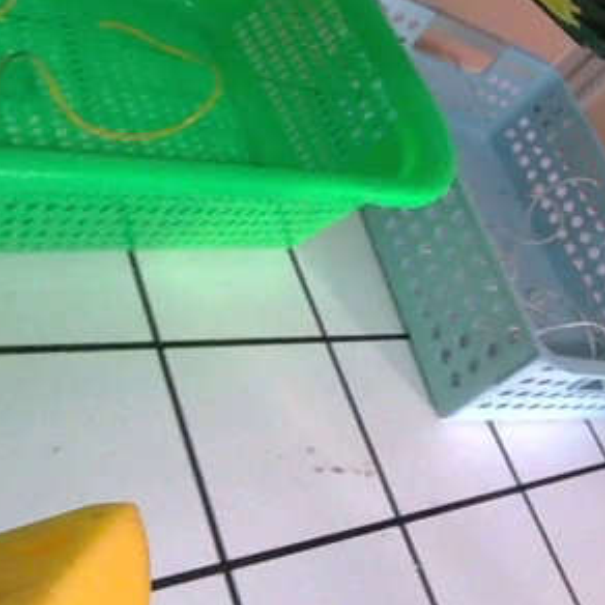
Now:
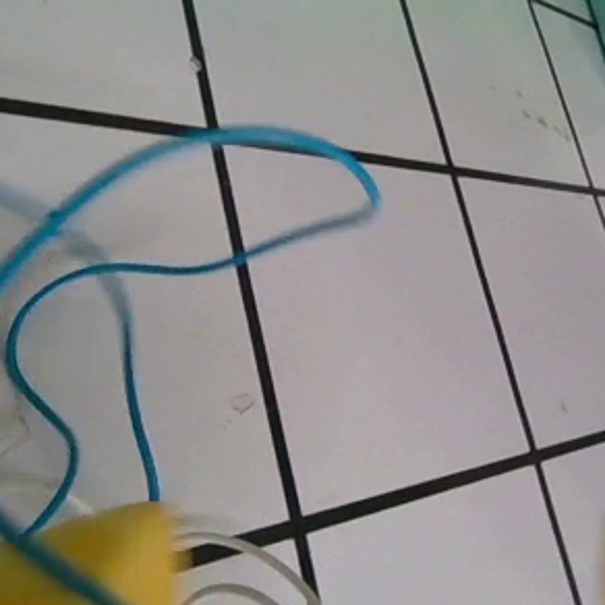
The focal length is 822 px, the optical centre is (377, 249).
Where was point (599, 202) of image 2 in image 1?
[407, 528]
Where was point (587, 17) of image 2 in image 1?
[398, 331]
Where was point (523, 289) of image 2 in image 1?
out of view
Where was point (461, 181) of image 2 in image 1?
[235, 574]
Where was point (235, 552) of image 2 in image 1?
out of view
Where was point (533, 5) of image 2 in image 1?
[333, 345]
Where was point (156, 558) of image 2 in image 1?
on the gripper
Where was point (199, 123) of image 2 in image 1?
out of view
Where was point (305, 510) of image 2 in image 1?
out of view
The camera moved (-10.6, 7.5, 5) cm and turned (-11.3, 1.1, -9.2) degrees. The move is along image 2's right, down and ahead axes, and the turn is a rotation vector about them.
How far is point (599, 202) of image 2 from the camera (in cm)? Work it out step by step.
Match in image 1: (407, 528)
Lens distortion: small
Without the rotation = (407, 528) rotated by (11.3, -1.1, 9.2) degrees = (360, 357)
Disparity in x = 360 - 599 = -239 px
Pixels from centre = 360 - 377 = -17 px
Depth = (focal length * move right - pixels from centre * move ahead) / disparity = (822 * (-10.6) - (-17) * 5) / (-239) = (-8713.2 - (-85)) / (-239) = -8628.2 / (-239) = 36.1 cm
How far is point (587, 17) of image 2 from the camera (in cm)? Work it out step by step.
Match in image 1: (398, 331)
Lens distortion: small
Without the rotation = (398, 331) rotated by (11.3, -1.1, 9.2) degrees = (382, 170)
Disparity in x = 382 - 587 = -205 px
Pixels from centre = 382 - 377 = 5 px
Depth = (focal length * move right - pixels from centre * move ahead) / disparity = (822 * (-10.6) - 5 * 5) / (-205) = (-8713.2 - 25) / (-205) = -8738.2 / (-205) = 42.6 cm
